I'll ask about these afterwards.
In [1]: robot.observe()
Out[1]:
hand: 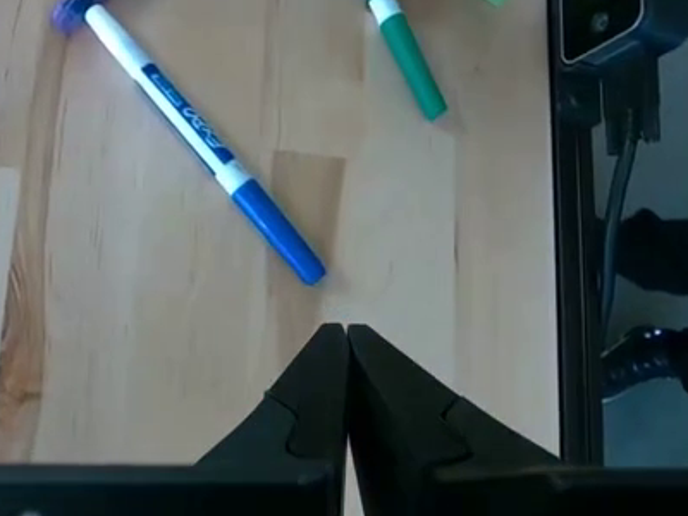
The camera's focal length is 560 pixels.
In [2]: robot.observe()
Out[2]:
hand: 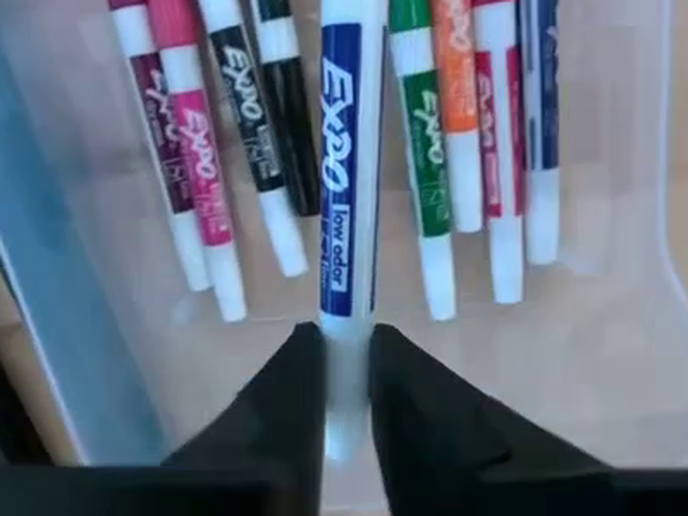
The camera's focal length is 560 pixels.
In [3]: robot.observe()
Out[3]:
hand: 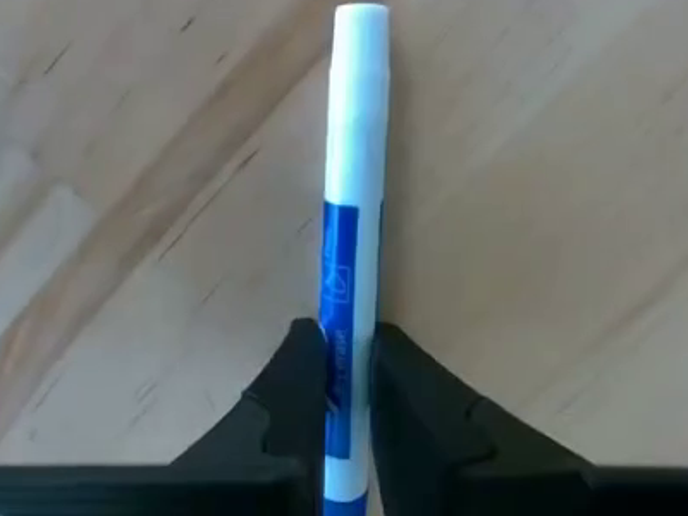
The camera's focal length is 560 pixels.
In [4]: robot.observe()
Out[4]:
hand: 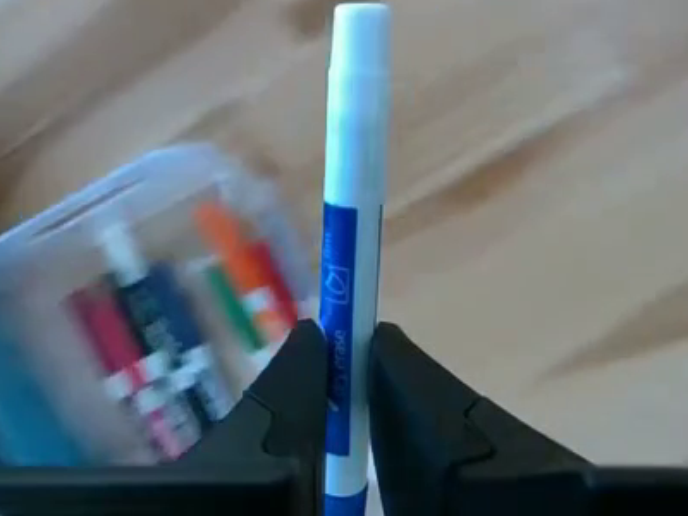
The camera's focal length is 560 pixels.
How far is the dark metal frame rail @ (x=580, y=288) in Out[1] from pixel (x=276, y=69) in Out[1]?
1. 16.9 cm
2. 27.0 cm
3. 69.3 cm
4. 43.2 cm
1
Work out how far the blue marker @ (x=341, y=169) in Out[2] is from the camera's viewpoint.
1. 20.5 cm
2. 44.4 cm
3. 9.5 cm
3
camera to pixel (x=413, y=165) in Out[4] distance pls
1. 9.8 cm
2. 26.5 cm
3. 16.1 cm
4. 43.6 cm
2
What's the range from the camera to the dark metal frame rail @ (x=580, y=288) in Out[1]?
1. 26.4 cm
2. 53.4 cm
1
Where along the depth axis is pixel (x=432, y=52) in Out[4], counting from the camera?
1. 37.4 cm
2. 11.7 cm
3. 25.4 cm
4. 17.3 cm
3
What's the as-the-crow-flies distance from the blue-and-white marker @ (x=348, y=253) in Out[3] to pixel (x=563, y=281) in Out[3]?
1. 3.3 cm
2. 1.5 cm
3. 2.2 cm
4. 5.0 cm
1
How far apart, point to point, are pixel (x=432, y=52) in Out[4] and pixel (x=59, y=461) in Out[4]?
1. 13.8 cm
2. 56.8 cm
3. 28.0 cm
3
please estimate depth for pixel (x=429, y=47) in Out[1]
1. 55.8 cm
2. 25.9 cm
2
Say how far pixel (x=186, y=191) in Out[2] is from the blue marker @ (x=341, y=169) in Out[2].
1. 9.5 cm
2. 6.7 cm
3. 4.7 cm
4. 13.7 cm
1
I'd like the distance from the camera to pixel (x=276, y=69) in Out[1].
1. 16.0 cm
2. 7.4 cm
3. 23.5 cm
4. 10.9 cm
3
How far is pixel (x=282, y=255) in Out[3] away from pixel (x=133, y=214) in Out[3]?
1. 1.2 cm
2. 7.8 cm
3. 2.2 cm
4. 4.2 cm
3
